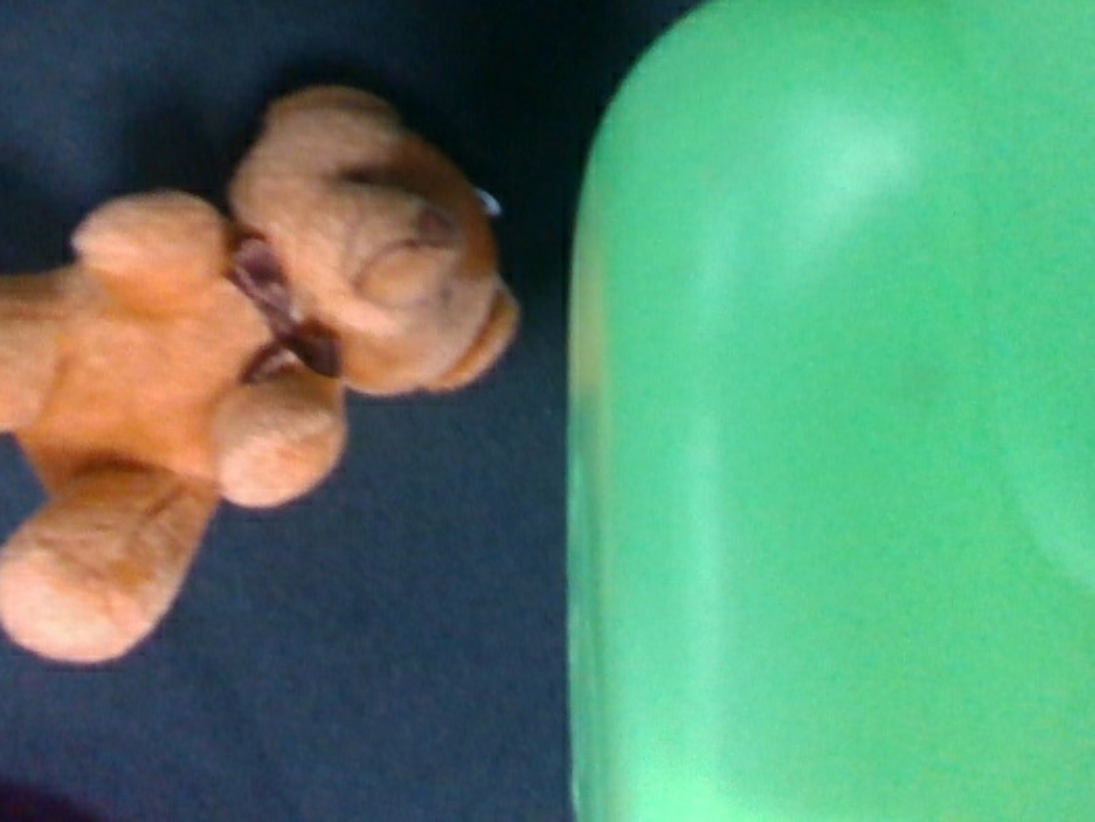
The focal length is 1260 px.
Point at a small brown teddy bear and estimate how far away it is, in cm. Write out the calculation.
Location: (167, 375)
Opposite edges: (28, 457), (488, 217)
Apparent size = √((488 − 28)² + (457 − 217)²) = 519 px
True size ≈ 10.0 cm
Distance from the camera = focal length × true size / apparent size = 1260 × 10.0 / 519 = 24.3 cm
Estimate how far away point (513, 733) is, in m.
0.28
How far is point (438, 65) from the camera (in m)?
0.28
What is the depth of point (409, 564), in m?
0.28
